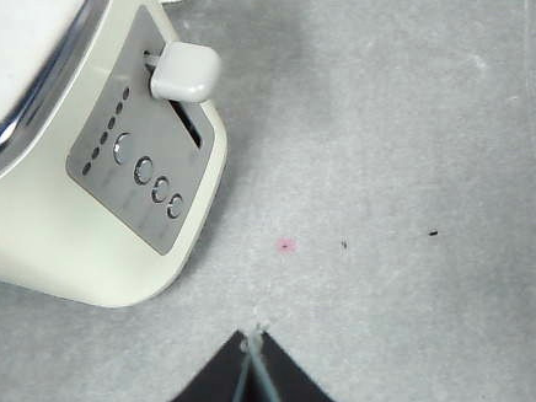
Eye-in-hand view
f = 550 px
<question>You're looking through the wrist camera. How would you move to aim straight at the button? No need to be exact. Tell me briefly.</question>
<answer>Go 1in left and 2in up.</answer>
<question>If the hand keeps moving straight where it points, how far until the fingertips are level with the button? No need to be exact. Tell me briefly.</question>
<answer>About 5in along the axis.</answer>
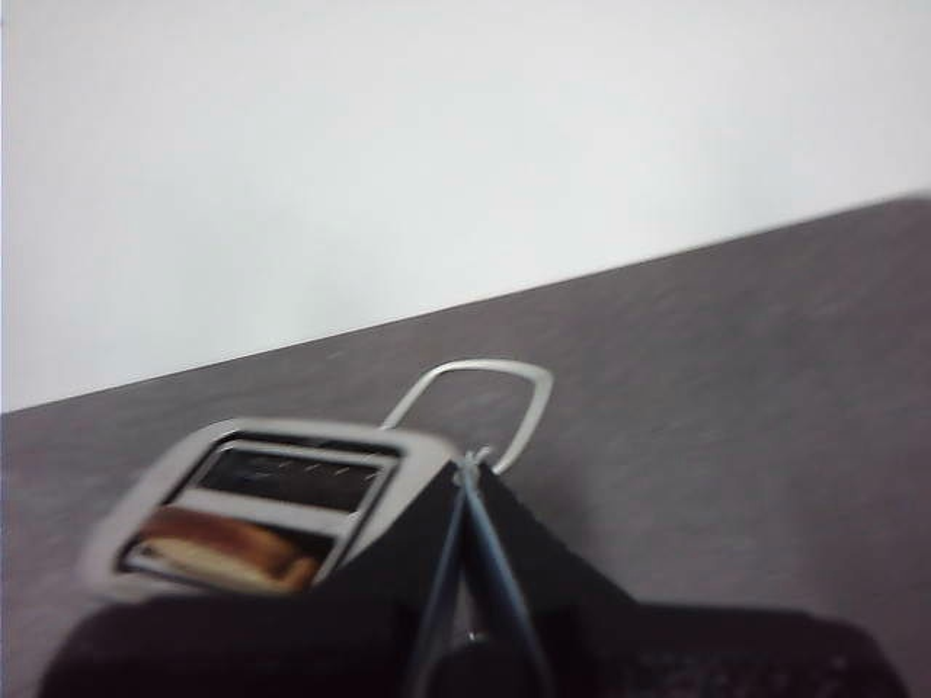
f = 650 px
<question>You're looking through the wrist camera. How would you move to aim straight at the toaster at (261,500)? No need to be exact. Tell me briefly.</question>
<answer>Go 6in left and 7in down.</answer>
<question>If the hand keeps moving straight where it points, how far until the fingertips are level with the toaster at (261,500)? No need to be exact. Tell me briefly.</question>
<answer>About 10in along the axis.</answer>
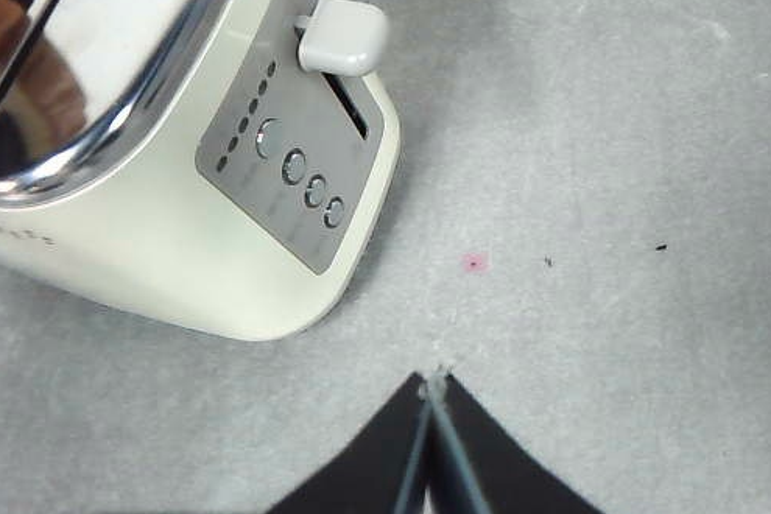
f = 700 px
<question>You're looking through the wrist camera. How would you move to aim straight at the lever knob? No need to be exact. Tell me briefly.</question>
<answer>Go 1in left and 2in up.</answer>
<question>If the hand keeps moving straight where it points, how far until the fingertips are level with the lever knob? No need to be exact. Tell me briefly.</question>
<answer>About 5in along the axis.</answer>
